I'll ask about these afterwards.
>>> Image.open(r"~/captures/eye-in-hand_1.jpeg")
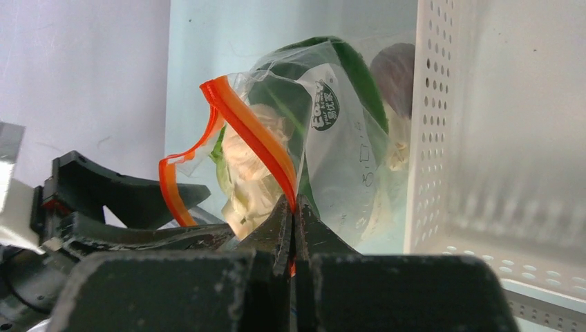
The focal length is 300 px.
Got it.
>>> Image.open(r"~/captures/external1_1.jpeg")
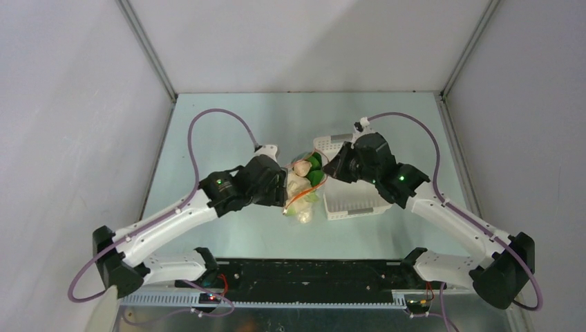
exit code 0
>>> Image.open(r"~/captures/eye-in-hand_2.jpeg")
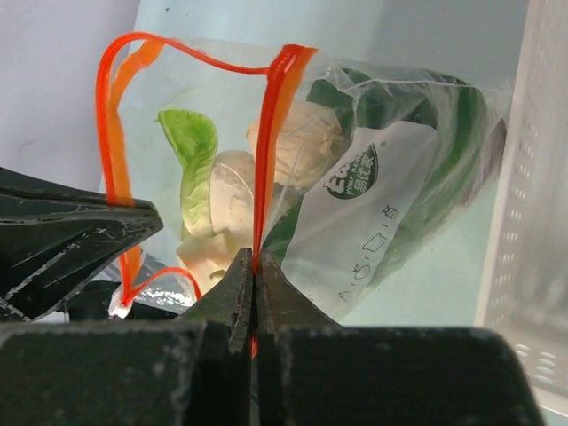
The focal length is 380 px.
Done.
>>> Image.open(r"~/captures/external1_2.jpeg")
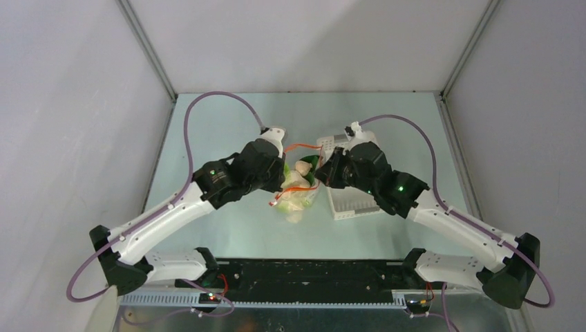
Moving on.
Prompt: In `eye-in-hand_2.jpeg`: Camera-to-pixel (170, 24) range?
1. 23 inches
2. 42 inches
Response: 1

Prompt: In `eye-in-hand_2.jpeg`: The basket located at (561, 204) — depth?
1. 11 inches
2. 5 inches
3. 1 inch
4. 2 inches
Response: 1

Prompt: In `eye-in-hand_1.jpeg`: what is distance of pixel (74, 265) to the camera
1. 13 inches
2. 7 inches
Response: 2

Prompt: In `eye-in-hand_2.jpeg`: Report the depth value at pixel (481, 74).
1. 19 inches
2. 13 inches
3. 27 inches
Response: 2

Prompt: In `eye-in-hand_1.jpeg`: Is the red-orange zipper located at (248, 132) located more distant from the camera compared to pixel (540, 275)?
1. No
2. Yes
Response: 1

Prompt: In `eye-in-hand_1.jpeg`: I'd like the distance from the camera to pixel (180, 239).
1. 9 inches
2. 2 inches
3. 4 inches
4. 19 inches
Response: 1

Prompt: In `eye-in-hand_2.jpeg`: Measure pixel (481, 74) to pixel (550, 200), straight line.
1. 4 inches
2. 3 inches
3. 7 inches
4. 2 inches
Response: 1

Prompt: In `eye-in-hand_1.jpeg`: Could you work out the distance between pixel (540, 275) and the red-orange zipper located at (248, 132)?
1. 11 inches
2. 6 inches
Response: 1

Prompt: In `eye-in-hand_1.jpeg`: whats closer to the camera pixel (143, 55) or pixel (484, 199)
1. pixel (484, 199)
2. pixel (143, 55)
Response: 1

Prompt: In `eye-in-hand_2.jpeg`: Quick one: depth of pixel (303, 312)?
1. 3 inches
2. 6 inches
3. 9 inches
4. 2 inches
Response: 1

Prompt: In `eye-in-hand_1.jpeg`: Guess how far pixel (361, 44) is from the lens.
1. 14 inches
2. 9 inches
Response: 1

